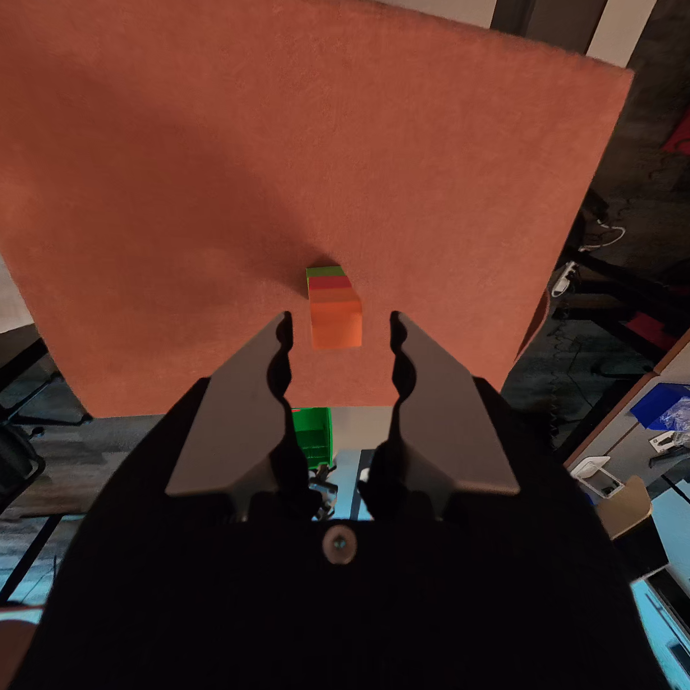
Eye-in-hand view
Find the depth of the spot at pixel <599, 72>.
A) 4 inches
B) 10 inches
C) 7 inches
C
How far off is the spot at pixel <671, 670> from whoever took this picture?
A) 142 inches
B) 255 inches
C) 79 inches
A
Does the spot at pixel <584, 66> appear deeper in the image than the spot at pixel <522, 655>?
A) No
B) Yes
B
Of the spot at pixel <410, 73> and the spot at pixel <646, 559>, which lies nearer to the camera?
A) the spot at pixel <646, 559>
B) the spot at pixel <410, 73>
B
